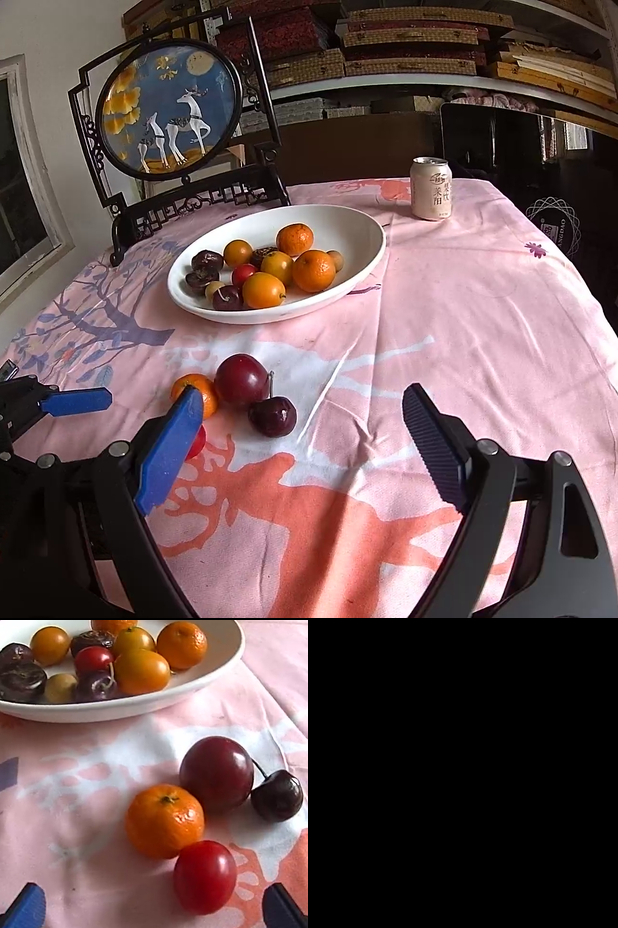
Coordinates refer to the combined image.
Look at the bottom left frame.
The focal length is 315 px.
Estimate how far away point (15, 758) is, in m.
0.196
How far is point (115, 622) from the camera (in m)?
0.258
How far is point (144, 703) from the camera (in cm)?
18.2
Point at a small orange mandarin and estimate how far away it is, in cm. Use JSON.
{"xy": [165, 821], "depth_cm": 13.9}
